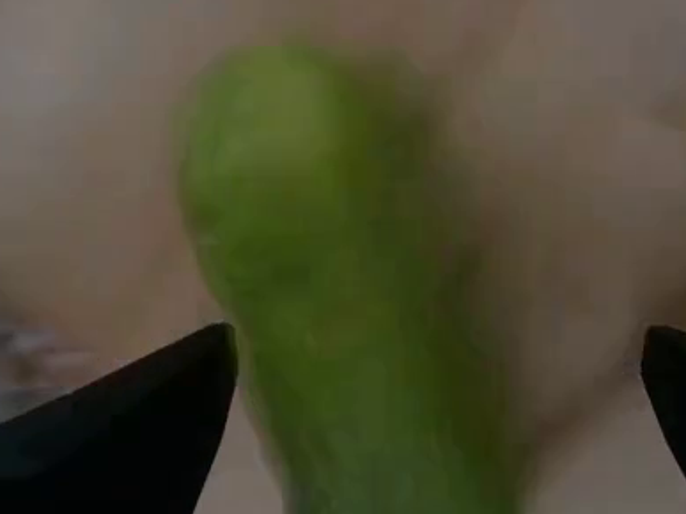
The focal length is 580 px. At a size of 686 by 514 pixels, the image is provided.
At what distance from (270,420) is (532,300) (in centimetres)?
6.2

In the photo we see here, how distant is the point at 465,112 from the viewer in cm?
10.3

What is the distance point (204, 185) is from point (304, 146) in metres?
0.023

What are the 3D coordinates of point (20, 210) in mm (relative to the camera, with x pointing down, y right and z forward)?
(-11, -73, 139)

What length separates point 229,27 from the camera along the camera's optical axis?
0.365 feet

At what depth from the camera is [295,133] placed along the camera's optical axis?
0.104m

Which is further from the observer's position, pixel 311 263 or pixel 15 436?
pixel 311 263

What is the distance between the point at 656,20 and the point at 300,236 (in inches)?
2.82

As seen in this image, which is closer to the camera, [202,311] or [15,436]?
[15,436]

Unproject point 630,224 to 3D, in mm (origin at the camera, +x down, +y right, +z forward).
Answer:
(-6, 52, 100)

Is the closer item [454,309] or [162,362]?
[162,362]

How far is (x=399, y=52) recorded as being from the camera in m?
0.104

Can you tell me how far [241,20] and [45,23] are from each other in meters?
0.043

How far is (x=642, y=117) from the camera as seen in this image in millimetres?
94

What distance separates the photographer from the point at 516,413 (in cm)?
11.7

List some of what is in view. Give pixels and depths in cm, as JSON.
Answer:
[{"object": "long green vegetable", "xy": [343, 341], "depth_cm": 11.2}]

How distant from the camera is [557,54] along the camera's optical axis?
0.096 metres

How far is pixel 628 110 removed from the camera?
95mm
